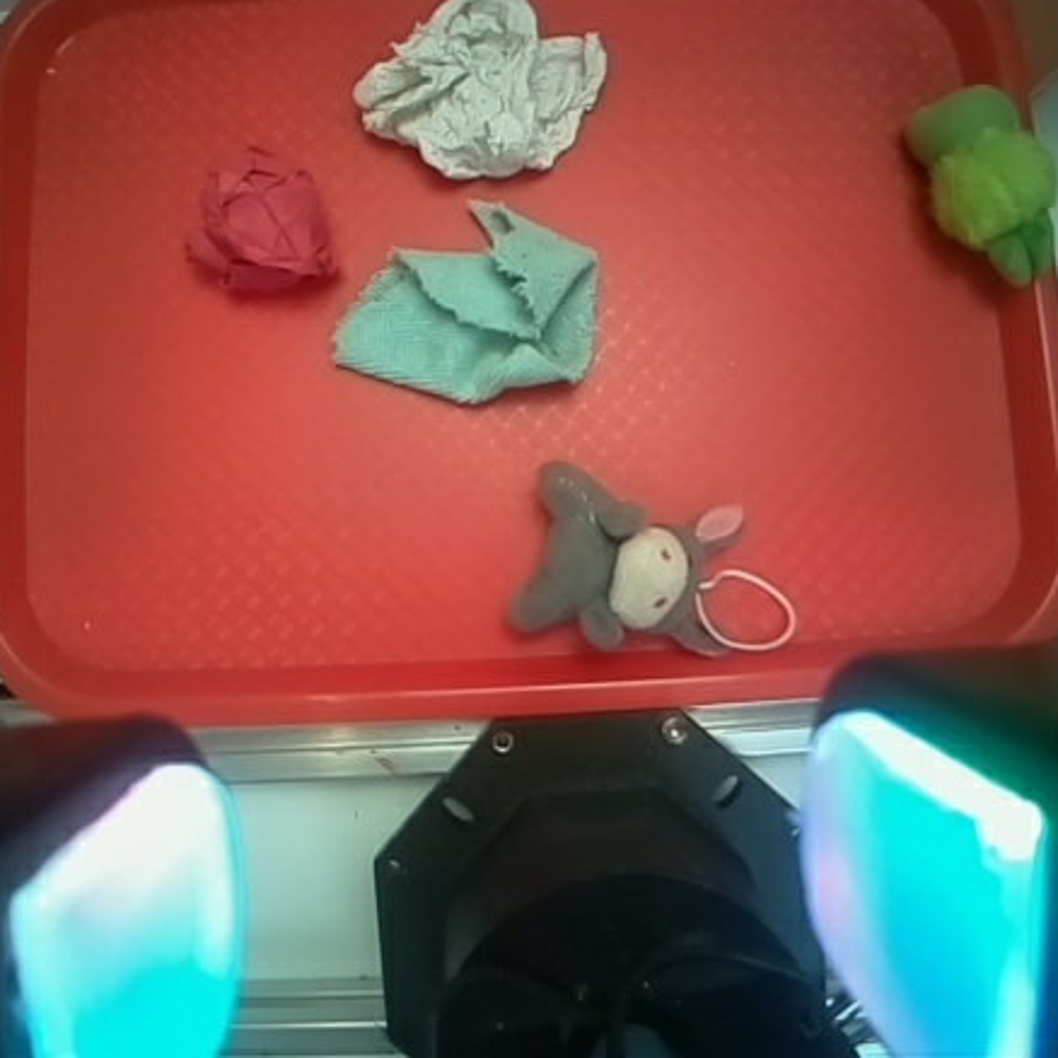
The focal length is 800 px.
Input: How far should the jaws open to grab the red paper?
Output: roughly 1.8 in
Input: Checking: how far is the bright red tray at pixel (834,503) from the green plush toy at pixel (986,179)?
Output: roughly 4.8 in
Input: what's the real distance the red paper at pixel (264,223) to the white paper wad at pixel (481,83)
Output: roughly 3.5 in
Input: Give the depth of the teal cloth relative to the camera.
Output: roughly 10.2 in
